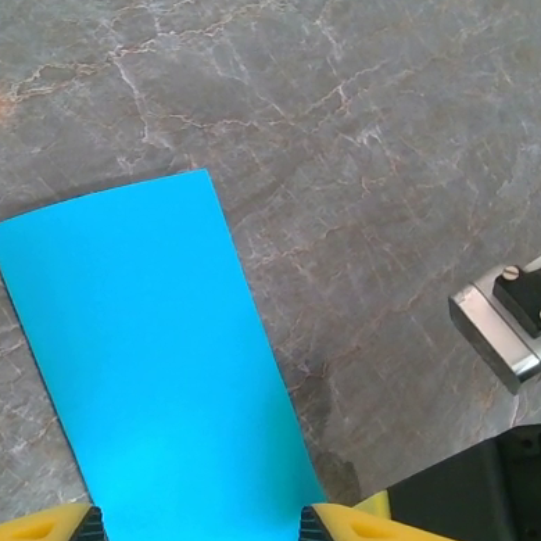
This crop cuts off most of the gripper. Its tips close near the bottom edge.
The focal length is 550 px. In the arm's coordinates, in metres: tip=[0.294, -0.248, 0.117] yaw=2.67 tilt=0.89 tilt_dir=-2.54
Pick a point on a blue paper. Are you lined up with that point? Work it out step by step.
Blue paper: at (125, 283)
Where the gripper would land if it went straight down: (45, 514)
Gap right in the picture ≈ 0.025 m
Gap up in the picture ≈ 0.087 m
Picture right, in the arm's axes = (cos(yaw), sin(yaw)) = (cos(2.67), sin(2.67)) = (-0.891, 0.454)
Picture up, in the arm's axes = (-sin(yaw), cos(yaw)) = (-0.454, -0.891)
Move = gap right × picture right + gap up × picture up = 0.025 × (-0.891, 0.454) + 0.087 × (-0.454, -0.891) = (-0.062, -0.066) m
New position = tip + move = (0.294, -0.248) + (-0.062, -0.066) = (0.232, -0.314) m
Length of the move = √((-0.062)² + (-0.066)²) = 0.091 m
Lined up (within 0.02 m)? 0.091 ≥ 0.02, so no
